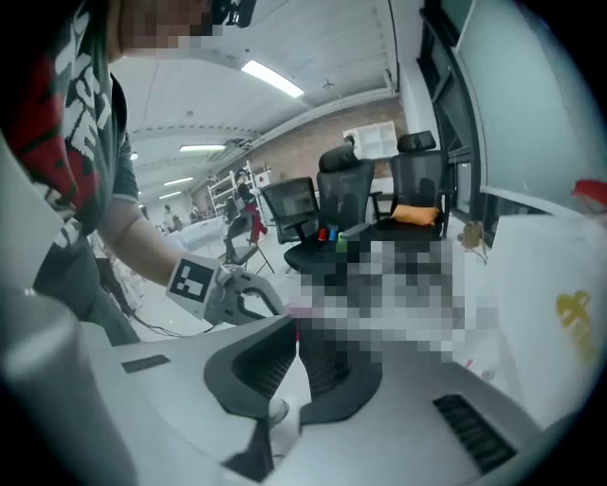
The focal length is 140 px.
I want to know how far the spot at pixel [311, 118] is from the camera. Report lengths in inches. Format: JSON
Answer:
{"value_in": 99.5}
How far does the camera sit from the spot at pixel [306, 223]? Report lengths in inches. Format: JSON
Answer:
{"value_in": 48.8}
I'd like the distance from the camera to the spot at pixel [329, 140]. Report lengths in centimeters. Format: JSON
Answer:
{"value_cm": 262.5}
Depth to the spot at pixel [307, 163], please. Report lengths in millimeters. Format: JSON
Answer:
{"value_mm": 3090}
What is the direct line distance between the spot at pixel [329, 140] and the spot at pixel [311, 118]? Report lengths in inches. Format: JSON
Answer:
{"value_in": 25.7}
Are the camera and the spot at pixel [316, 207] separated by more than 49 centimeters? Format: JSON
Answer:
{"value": true}
